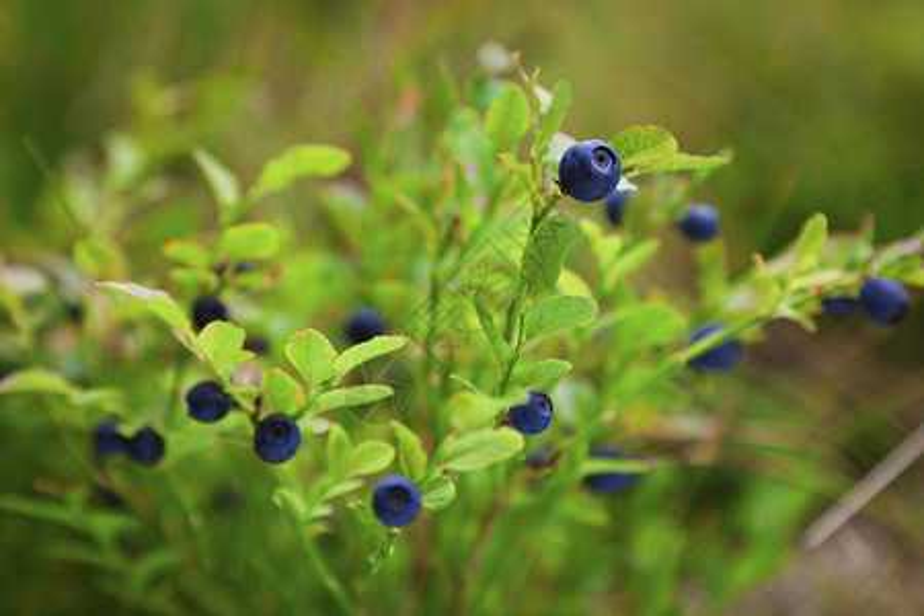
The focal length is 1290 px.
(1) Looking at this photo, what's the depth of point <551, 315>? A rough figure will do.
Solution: 0.17 metres
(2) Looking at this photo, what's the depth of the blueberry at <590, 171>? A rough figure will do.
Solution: 0.16 metres
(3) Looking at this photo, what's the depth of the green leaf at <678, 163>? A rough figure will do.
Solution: 0.17 metres
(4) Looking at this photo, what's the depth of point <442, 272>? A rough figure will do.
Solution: 0.21 metres
